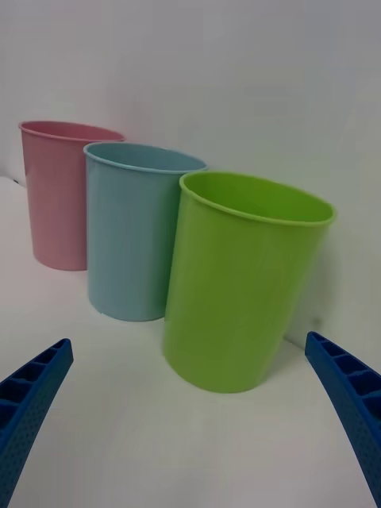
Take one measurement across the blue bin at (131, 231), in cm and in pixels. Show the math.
True size: about 26.4 cm
Edge pixels: (101, 313), (148, 145)
Apparent size = sqrt((148 - 101)^2 + (313 - 145)^2) = 174 px
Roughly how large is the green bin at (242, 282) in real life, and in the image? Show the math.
True size: about 26.8 cm
Edge pixels: (203, 389), (263, 178)
Apparent size = sqrt((263 - 203)^2 + (389 - 178)^2) = 219 px
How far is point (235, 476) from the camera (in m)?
0.29
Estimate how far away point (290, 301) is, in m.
0.32
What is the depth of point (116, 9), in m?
0.49
